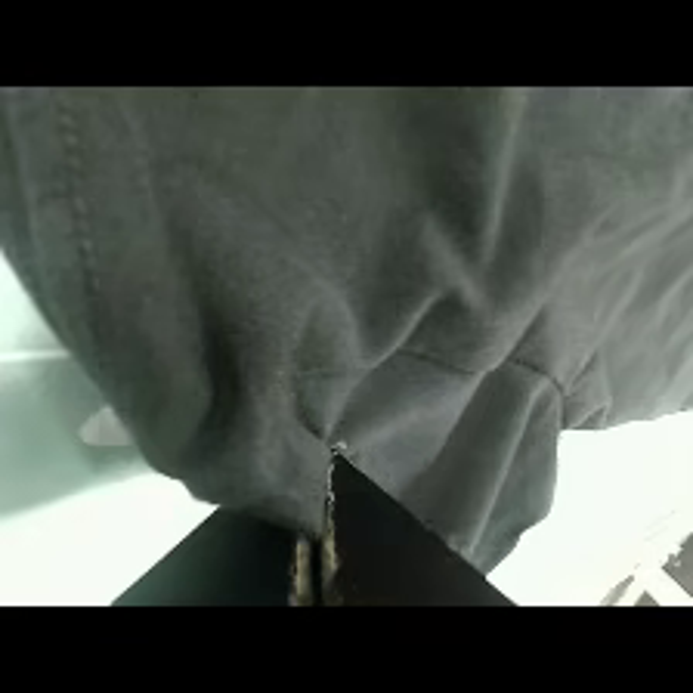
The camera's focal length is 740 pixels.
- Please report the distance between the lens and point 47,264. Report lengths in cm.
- 11.4 centimetres
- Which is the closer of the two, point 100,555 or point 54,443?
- point 54,443
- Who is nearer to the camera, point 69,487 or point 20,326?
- point 20,326
